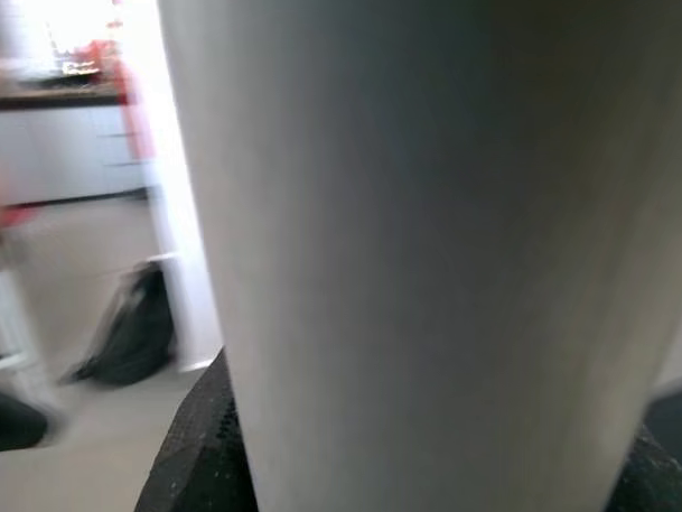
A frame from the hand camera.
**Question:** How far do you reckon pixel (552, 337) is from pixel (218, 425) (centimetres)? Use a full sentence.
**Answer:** In the real scene, pixel (552, 337) and pixel (218, 425) are separated by 4.7 cm, point to point.

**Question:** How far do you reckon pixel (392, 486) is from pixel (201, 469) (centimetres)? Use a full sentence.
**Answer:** In the real scene, pixel (392, 486) and pixel (201, 469) are separated by 2.6 cm, point to point.

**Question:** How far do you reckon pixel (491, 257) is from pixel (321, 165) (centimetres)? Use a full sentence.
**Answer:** In the real scene, pixel (491, 257) and pixel (321, 165) are separated by 2.0 cm, point to point.

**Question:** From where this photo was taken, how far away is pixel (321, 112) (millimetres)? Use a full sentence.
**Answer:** From the viewpoint of this photo, pixel (321, 112) is 43 mm away.

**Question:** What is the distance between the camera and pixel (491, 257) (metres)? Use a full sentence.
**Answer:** Seen from the camera, pixel (491, 257) lies at a depth of 0.046 m.

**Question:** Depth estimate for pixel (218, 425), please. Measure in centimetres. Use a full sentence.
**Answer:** From the viewpoint of this photo, pixel (218, 425) is 6.6 cm away.

